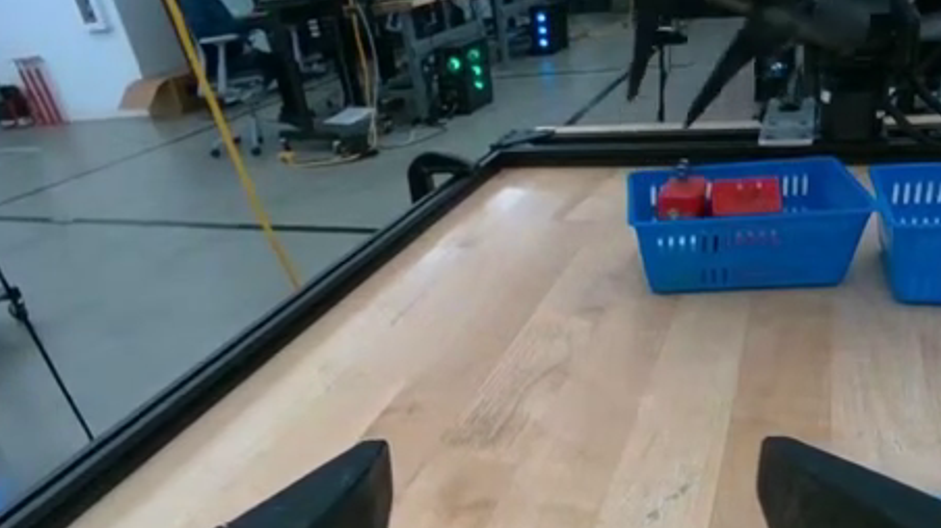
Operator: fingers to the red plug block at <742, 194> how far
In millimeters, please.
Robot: About 405 millimeters.
